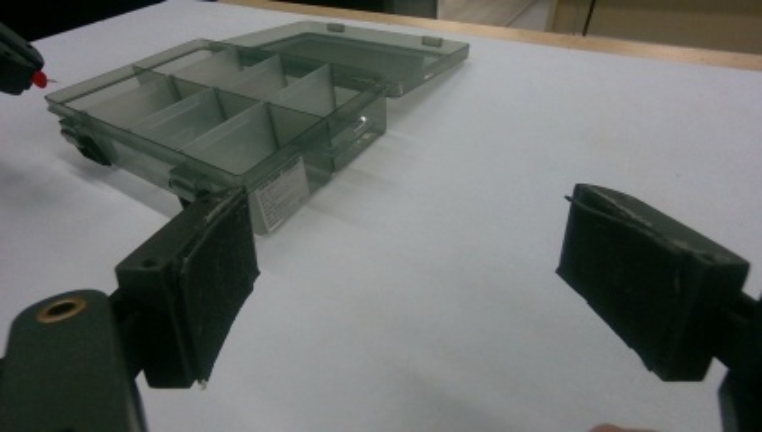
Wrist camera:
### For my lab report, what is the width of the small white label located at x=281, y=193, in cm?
I'd say 3.2 cm.

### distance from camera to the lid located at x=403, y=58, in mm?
I'd estimate 376 mm.

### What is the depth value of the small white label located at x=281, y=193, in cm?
It's 20.3 cm away.

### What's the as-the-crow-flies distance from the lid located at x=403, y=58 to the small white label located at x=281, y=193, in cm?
That's roughly 23.5 cm.

